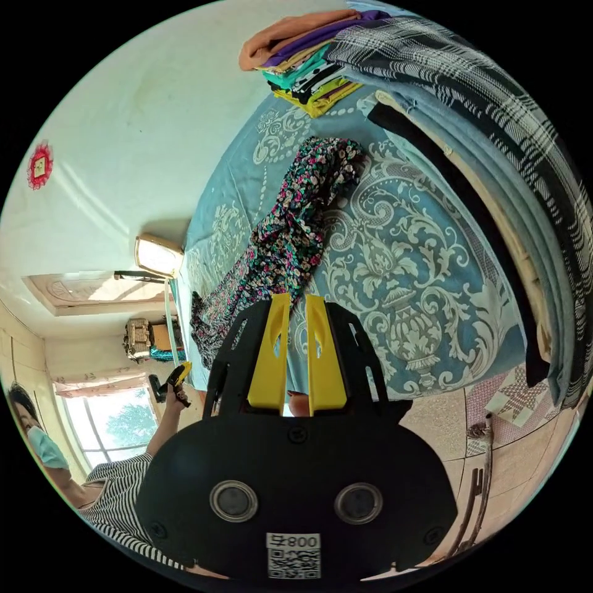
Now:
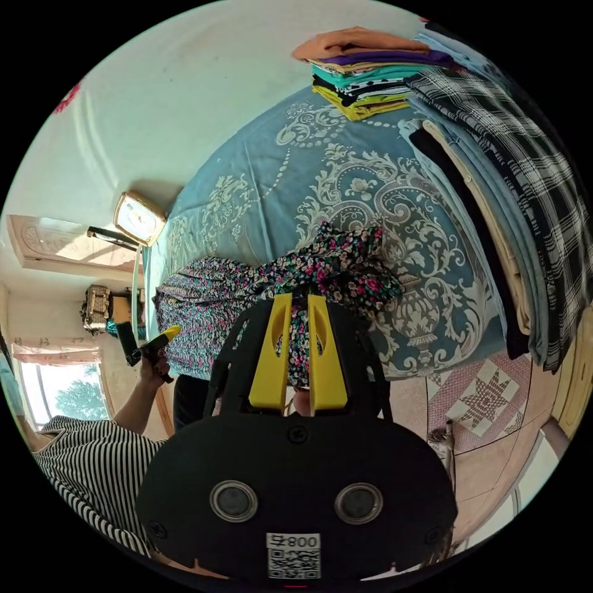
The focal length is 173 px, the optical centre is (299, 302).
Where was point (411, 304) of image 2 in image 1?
[406, 323]
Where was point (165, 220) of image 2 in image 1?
[182, 252]
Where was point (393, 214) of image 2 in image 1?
[374, 216]
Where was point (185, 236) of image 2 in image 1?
[200, 267]
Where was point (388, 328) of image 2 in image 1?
[383, 351]
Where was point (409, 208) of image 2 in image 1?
[391, 204]
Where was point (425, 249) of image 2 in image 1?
[416, 253]
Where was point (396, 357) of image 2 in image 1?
[395, 382]
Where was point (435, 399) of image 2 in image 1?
[473, 394]
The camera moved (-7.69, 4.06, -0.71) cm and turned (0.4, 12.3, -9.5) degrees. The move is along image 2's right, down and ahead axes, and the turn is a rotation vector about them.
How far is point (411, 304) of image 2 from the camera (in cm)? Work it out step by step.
Match in image 1: (406, 323)
Lens distortion: too large to triangulate
Estimated depth ~ 21.3 cm
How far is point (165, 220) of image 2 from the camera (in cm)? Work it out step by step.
Match in image 1: (182, 252)
Lens distortion: too large to triangulate
Estimated depth ~ 77.7 cm
